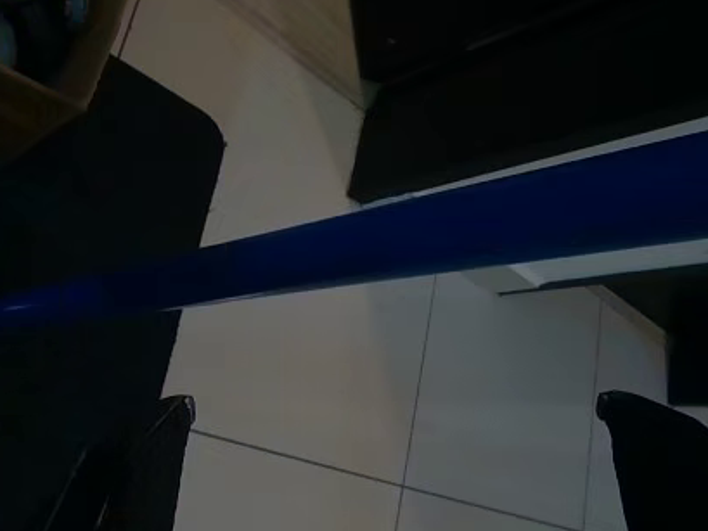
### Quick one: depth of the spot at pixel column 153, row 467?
8.8 centimeters

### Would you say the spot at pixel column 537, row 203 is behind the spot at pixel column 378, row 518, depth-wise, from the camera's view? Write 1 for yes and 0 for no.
0

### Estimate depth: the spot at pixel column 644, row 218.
11.7 centimeters

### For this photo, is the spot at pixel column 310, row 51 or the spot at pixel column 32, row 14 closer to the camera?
The spot at pixel column 32, row 14

